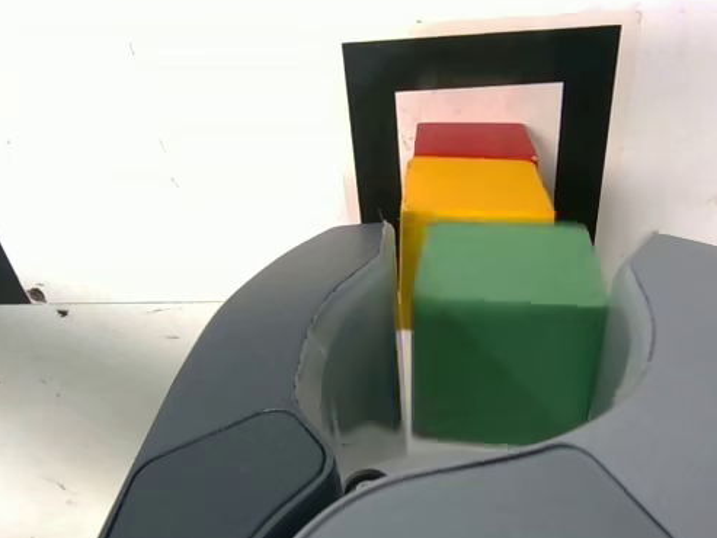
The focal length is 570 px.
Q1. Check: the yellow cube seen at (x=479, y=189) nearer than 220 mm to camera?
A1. Yep.

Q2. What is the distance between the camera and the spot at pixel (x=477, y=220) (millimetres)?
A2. 150 mm.

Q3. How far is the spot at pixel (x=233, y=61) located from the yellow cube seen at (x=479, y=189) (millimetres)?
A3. 111 mm.

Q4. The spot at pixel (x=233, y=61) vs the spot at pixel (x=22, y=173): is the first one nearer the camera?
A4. Yep.

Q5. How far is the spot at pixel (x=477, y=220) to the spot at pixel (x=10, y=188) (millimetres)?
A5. 212 mm.

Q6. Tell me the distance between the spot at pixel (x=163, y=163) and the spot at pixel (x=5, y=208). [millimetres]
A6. 82 mm.

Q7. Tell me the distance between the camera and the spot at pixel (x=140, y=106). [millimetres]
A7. 228 mm.

